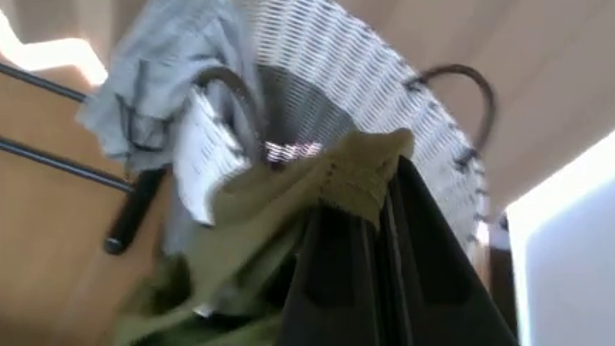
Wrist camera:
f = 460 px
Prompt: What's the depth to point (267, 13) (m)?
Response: 0.699

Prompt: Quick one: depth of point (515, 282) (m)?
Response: 1.037

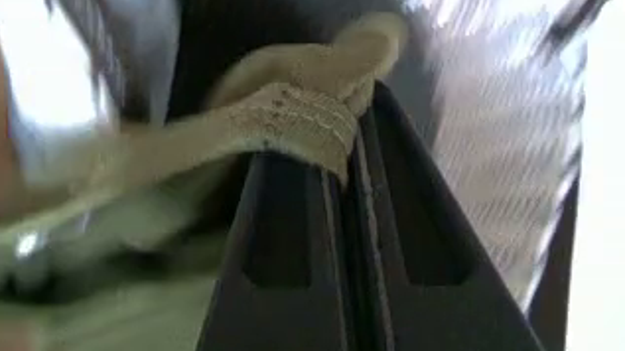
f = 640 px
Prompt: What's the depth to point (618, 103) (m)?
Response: 0.924

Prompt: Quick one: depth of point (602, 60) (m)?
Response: 0.962

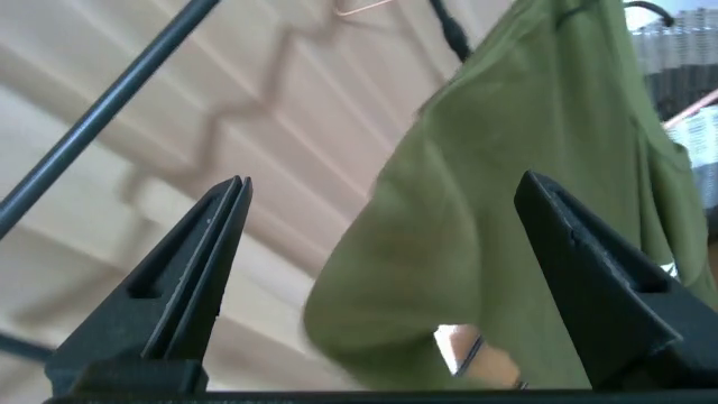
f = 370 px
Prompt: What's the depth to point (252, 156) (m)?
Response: 0.665

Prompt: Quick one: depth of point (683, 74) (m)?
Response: 0.891

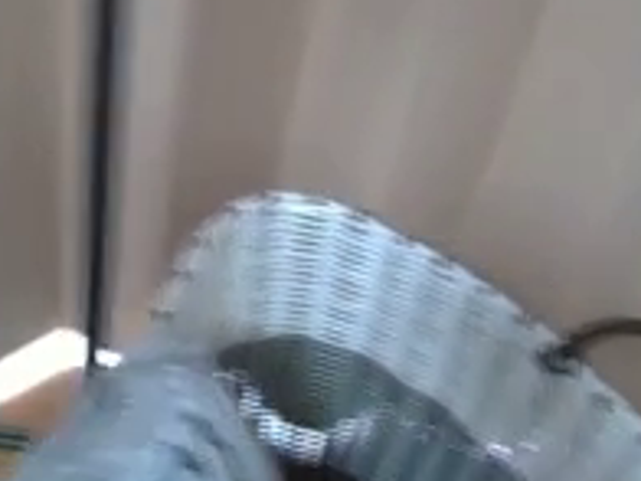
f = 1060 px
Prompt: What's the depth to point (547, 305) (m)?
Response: 1.033

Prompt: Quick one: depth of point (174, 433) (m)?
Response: 0.581

